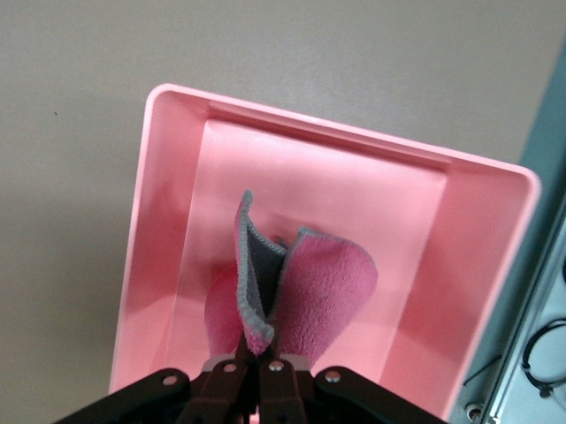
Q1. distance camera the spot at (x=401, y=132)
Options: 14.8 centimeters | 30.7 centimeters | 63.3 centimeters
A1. 30.7 centimeters

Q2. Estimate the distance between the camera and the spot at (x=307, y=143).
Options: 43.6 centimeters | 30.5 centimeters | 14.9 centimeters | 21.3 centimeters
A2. 30.5 centimeters

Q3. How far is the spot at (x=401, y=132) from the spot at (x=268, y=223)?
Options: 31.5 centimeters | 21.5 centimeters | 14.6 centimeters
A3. 14.6 centimeters

